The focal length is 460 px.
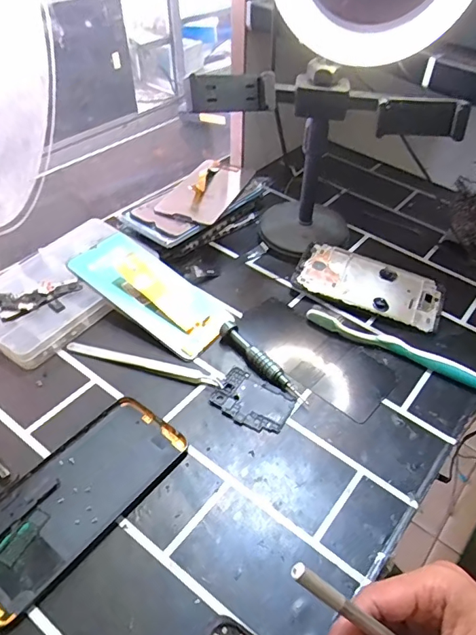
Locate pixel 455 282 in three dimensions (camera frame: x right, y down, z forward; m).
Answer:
(0.250, -0.040, 0.520)

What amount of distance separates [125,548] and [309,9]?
422mm

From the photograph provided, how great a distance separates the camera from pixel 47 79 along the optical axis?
441mm

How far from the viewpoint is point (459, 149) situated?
0.568 meters

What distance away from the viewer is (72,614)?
28.1cm

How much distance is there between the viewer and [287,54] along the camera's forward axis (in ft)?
1.640

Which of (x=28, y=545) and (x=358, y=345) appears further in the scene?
(x=358, y=345)

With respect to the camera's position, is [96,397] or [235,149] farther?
[235,149]

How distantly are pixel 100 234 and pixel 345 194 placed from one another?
325mm

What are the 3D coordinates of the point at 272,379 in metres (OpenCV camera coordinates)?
(0.031, 0.055, 0.402)

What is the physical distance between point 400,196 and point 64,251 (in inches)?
17.96

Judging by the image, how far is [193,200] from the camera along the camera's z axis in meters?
0.557

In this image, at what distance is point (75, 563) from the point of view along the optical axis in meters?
0.302

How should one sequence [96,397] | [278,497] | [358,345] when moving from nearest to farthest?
[278,497] → [96,397] → [358,345]

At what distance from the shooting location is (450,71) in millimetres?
399

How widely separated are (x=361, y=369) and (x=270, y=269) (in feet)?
0.512

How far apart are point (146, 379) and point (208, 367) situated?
5.5 cm

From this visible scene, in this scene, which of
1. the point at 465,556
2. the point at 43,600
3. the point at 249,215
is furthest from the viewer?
the point at 465,556

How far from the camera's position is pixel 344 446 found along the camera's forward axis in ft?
1.194

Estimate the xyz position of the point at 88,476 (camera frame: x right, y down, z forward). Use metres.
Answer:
(-0.110, 0.118, 0.345)

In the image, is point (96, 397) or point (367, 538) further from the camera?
point (96, 397)

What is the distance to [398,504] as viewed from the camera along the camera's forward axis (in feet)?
1.078

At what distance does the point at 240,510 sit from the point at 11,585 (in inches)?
5.94
